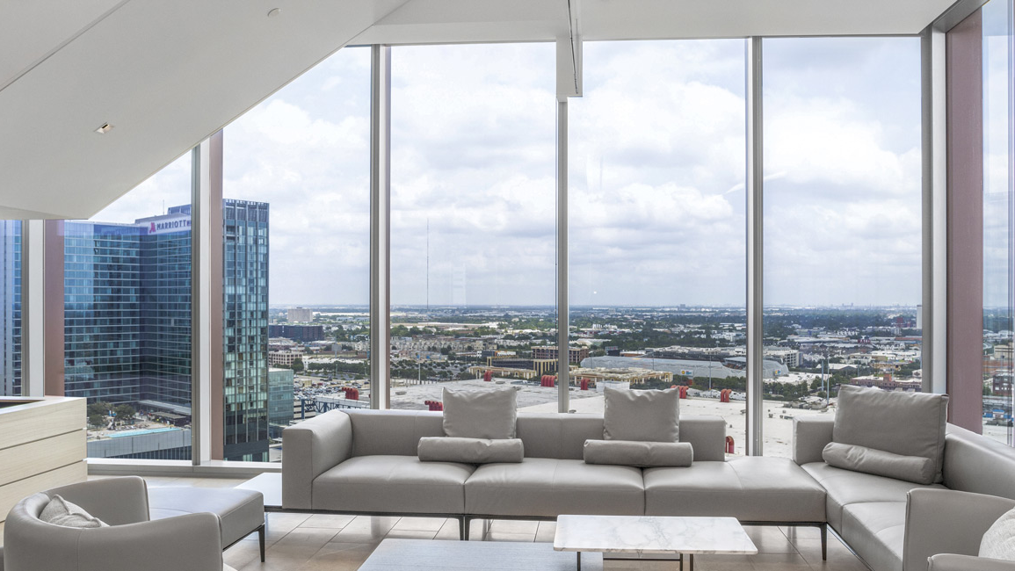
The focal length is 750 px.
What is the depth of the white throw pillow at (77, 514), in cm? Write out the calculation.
Endpoints: (48, 495), (107, 526)
True size ≈ 21.6 cm
Size in the image = √((107 - 48)² + (526 - 495)²) = 67 px
Distance = focal length × true size / size in the image = 750 × 21.6 / 67 = 241.8 cm
